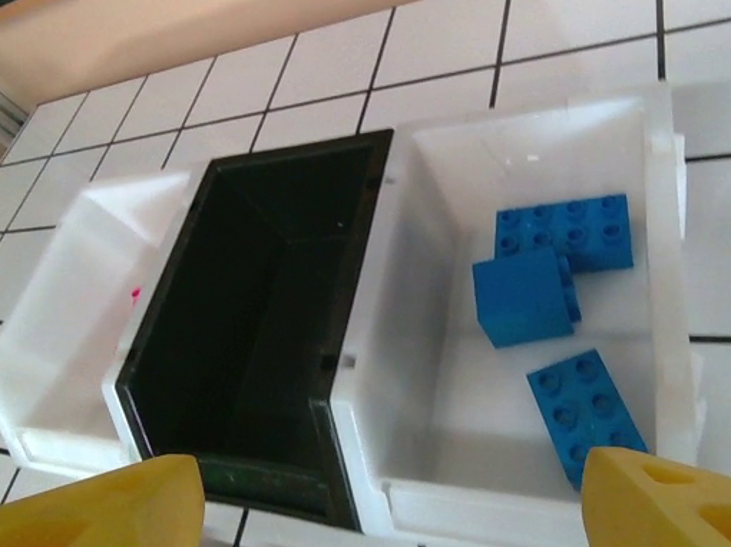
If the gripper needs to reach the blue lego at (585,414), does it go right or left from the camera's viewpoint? right
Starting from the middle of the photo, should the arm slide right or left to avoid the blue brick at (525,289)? left
